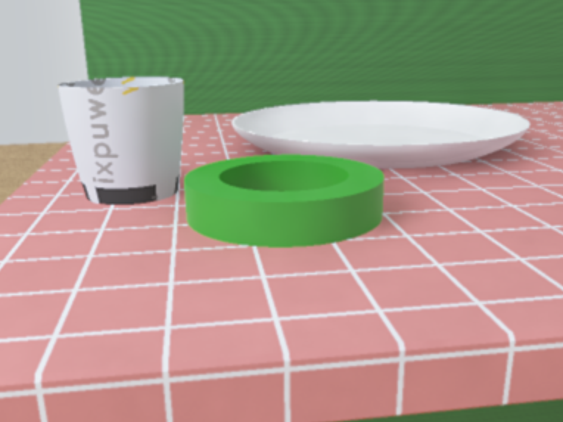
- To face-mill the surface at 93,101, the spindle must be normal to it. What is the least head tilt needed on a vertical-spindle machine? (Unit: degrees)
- Roughly 87 deg
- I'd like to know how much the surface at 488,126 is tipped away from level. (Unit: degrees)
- Roughly 34 deg
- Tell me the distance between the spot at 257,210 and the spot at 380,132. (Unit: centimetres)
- Roughly 34.0 cm
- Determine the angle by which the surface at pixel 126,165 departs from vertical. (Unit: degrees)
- Roughly 8 deg
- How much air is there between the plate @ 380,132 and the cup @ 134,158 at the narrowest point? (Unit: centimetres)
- Roughly 8.0 cm
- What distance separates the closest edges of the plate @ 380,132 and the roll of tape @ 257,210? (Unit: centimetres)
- Roughly 3.9 cm
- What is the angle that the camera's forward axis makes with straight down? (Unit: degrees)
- Roughly 73 deg
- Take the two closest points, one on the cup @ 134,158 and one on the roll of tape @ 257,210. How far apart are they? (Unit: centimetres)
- Roughly 2.4 cm
